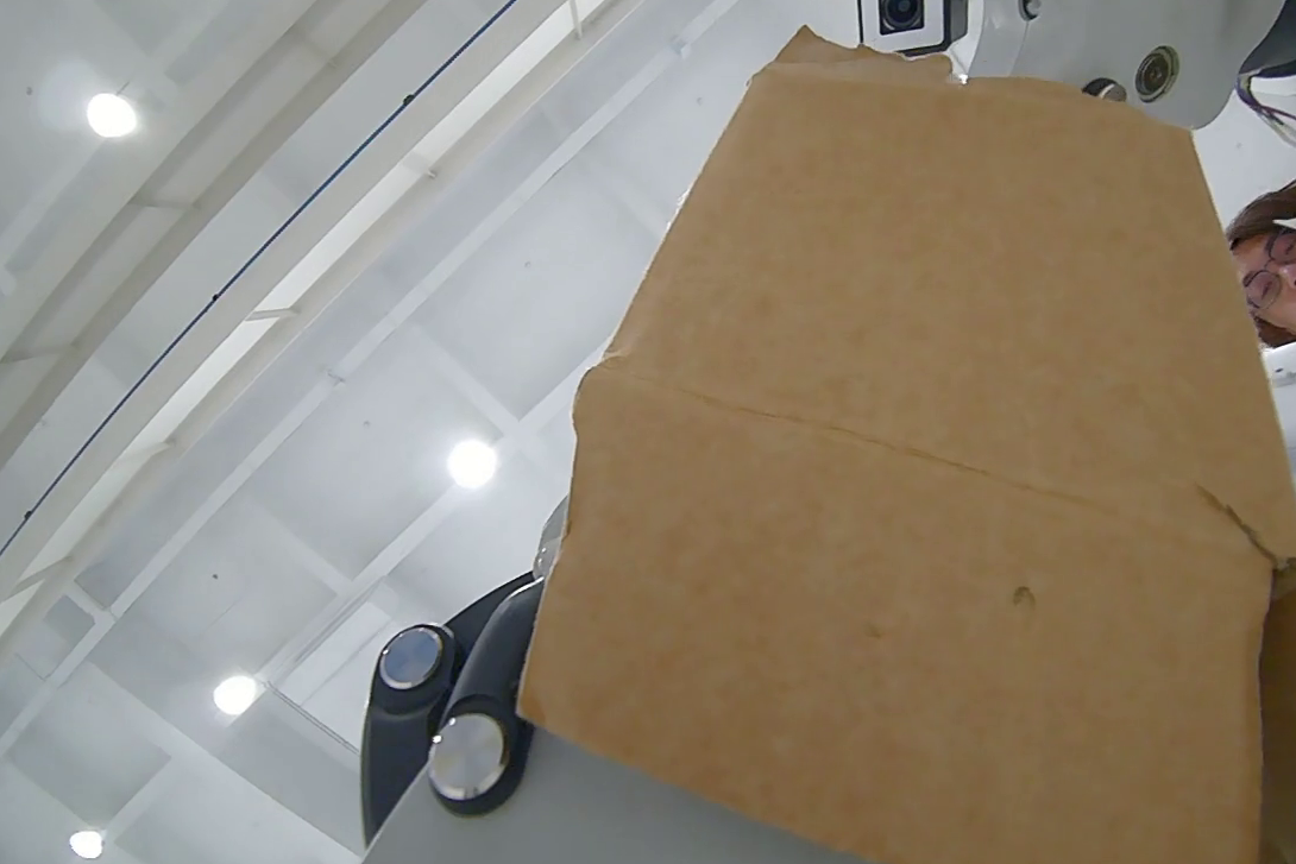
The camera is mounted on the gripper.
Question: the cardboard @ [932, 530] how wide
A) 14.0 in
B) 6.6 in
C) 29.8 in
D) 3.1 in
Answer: D)

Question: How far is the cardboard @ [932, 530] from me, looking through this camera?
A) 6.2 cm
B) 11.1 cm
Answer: A)

